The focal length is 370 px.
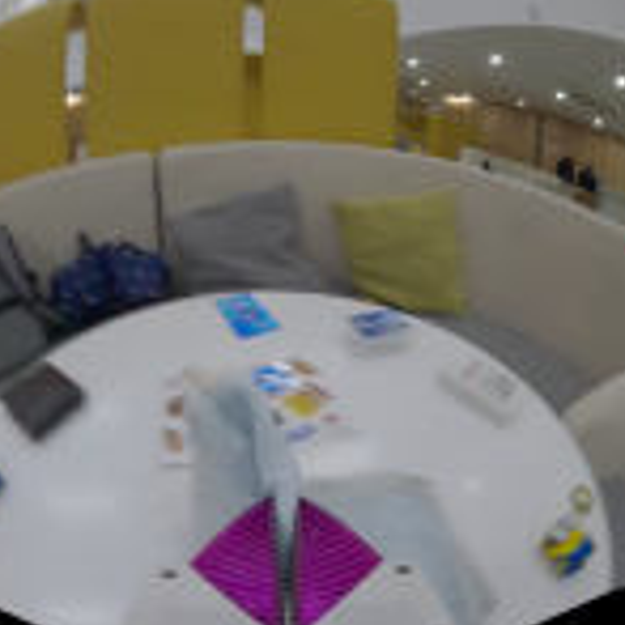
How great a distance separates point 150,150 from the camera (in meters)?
1.106

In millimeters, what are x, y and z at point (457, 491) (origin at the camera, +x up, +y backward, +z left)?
(-179, -333, -154)

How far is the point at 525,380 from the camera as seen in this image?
909 millimetres

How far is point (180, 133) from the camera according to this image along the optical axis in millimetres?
1122

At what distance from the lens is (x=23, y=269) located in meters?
0.794

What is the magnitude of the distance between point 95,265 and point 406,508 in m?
0.987

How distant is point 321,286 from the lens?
1121 millimetres

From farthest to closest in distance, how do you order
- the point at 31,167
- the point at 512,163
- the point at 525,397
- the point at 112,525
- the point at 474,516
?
the point at 512,163 > the point at 31,167 > the point at 525,397 > the point at 474,516 > the point at 112,525

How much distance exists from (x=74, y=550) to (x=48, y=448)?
5.69 inches

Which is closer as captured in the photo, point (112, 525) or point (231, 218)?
point (112, 525)

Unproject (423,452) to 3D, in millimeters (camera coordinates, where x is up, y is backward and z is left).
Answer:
(-151, -377, -124)

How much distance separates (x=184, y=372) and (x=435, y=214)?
3.118 feet

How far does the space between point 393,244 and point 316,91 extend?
2.183 feet

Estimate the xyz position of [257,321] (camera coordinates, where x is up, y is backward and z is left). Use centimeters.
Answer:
(-1.2, -58.3, 8.7)

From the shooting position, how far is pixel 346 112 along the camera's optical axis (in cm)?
129.8

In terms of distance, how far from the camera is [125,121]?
1.016 m

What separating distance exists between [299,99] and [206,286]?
2.555 ft

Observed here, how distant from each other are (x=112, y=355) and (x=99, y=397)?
0.094 meters

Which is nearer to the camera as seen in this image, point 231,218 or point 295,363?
point 295,363

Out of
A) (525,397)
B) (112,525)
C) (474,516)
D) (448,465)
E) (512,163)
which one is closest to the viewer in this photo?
(112,525)

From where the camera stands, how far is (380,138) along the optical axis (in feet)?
4.590

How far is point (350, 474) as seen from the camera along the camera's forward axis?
0.345m

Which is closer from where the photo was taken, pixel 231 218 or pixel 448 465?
pixel 448 465
